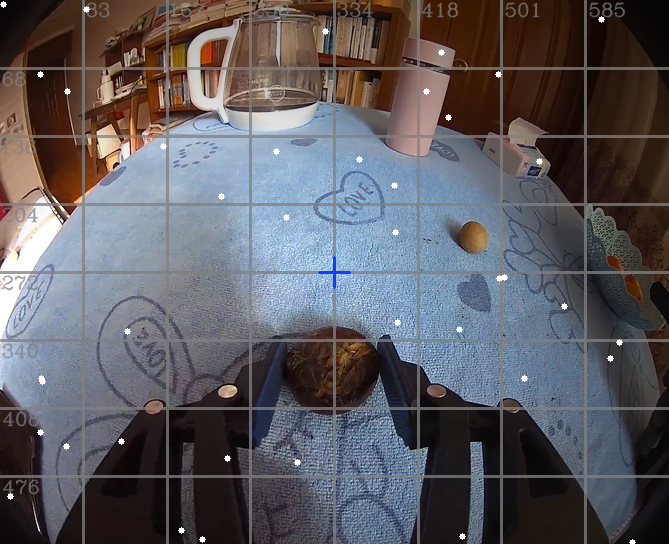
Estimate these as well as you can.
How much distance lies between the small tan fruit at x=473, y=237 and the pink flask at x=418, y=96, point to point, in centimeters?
19.6 cm

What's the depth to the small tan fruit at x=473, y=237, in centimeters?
18.3 cm

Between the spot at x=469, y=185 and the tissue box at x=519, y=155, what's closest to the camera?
The spot at x=469, y=185

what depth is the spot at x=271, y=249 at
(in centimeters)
16.7 cm

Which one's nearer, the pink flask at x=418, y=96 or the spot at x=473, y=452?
The spot at x=473, y=452

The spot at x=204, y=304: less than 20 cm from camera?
Yes

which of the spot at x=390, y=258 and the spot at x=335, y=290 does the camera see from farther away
The spot at x=390, y=258

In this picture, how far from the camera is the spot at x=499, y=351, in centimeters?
13.6 cm

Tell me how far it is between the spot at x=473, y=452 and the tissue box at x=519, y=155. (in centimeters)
44.0 cm

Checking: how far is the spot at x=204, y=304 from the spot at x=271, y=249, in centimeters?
5.8 cm

